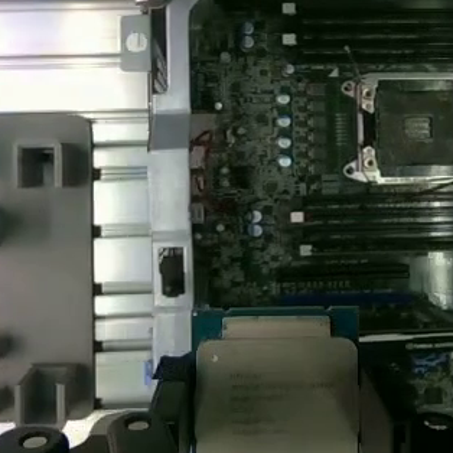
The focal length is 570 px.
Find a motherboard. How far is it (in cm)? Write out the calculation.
Pixel: (406, 165)
Edge pixels: (403, 5), (405, 375)
Apparent span = sqrt((405 - 403)**2 + (375 - 5)**2) = 370 px
Actual span ~ 25.0 cm
Distance from the camera = focal length * actual span / apparent span = 570 * 25.0 / 370 = 38.5 cm
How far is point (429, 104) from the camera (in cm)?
38.7
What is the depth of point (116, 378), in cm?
39.3
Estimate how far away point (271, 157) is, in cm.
38.4
